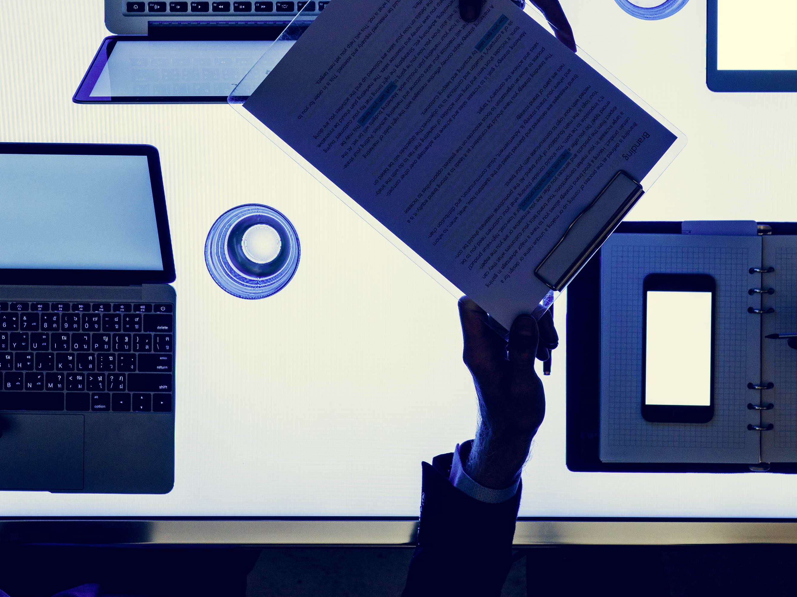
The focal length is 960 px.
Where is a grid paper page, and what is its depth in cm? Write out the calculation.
Position in the image: (630, 347)
Edges: (678, 233), (678, 460)
Apparent size = 460 - 233 = 227 px
Actual size ≈ 20.9 cm
Depth = focal length · actual size / apparent size = 960 · 20.9 / 227 = 88.4 cm
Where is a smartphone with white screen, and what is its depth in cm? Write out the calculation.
Position in the image: (678, 348)
Edges: (677, 421), (680, 274)
Apparent size = √((680 - 677)² + (421 - 274)²) = 147 px
Actual size ≈ 13.6 cm
Depth = focal length · actual size / apparent size = 960 · 13.6 / 147 = 88.8 cm
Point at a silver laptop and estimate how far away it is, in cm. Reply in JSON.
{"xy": [34, 302], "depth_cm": 90.5}
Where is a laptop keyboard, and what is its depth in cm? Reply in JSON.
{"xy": [50, 351], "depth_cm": 90.9}
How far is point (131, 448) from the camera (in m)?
0.911
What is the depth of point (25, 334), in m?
0.908
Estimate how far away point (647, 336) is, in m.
0.894
